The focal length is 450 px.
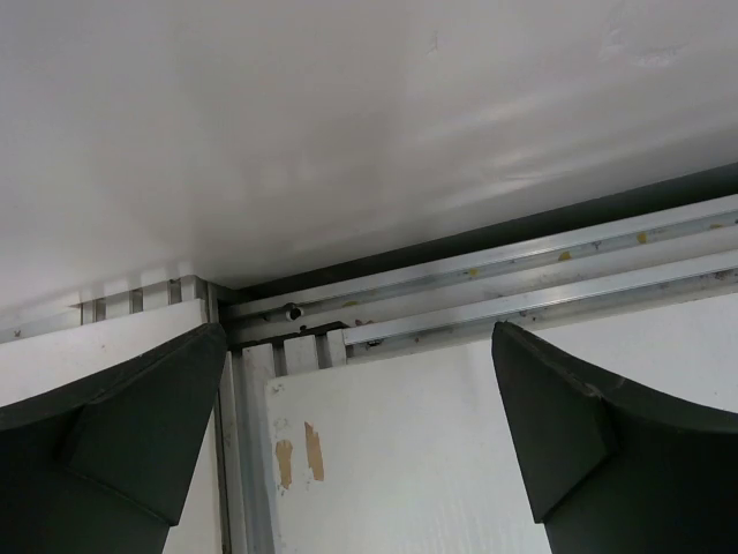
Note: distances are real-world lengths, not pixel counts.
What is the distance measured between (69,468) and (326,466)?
0.190 m

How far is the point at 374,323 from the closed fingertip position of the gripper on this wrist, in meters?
0.133

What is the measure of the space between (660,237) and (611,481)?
25.8 centimetres

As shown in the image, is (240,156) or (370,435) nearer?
(240,156)

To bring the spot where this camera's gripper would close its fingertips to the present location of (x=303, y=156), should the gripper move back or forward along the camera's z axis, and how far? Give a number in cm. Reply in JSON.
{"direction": "forward", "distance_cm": 4.8}

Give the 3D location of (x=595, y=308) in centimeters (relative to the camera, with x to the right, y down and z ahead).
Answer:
(12.4, 1.4, 25.0)

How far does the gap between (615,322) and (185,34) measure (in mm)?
230

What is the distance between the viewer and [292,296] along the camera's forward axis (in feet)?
1.073

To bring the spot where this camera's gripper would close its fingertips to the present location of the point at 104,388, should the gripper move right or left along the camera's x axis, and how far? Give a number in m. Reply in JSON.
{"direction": "left", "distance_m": 0.049}

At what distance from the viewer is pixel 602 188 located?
29.2cm

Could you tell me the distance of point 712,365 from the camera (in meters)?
0.221

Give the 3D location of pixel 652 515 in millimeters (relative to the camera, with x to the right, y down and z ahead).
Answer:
(42, 35, 67)

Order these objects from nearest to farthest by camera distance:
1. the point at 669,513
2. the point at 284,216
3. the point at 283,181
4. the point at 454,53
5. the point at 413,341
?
1. the point at 669,513
2. the point at 454,53
3. the point at 283,181
4. the point at 284,216
5. the point at 413,341

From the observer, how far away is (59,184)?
0.183 meters

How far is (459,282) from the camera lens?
29.6 centimetres

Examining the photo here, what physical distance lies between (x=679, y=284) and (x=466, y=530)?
17.5 centimetres

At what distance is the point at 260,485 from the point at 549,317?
0.627 ft

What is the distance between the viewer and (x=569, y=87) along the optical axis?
0.607ft

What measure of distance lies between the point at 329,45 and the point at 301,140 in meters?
0.050

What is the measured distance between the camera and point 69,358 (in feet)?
0.985

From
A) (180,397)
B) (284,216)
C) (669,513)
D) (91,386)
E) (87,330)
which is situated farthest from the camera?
(87,330)

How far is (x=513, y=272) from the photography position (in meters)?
0.293

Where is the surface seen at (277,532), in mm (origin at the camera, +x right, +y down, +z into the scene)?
(-53, 138, 248)

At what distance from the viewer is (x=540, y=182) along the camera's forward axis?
0.271m

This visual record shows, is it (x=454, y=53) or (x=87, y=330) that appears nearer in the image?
(x=454, y=53)

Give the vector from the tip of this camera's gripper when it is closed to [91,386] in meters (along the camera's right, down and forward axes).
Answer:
(-0.052, 0.005, -0.057)

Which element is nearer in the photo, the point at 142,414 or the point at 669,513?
the point at 669,513
